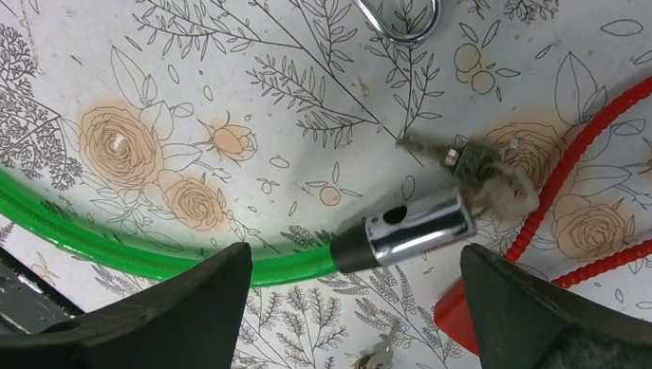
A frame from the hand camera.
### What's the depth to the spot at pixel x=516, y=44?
5.4 inches.

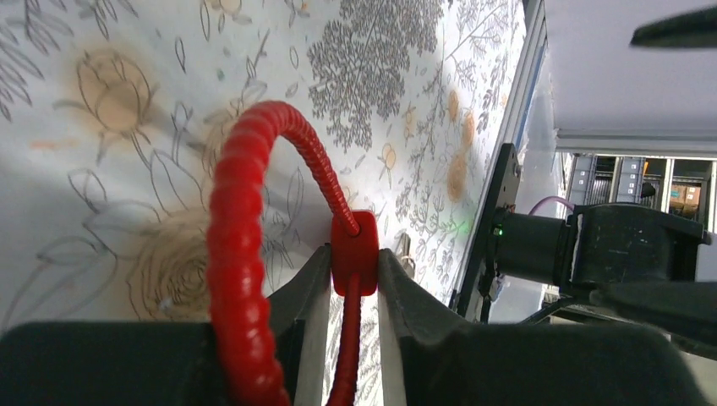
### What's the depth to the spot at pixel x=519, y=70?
15.9 inches.

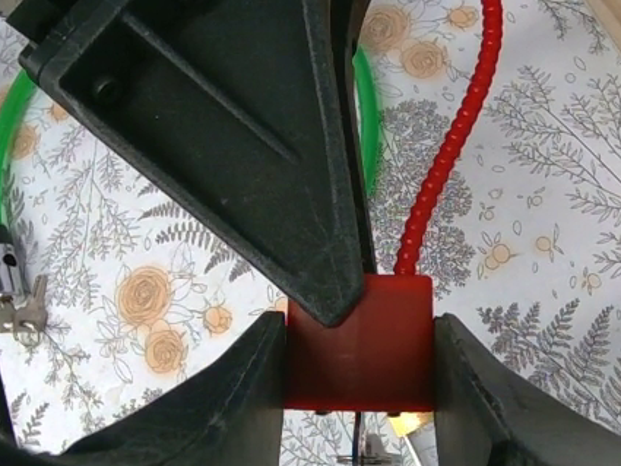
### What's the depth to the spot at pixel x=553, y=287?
13.3 inches.

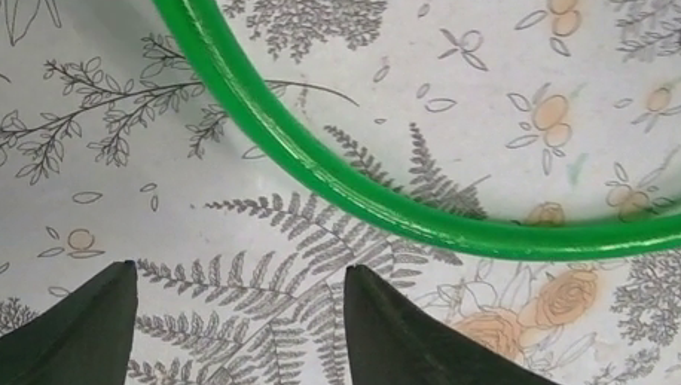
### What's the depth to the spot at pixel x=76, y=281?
7.4 inches.

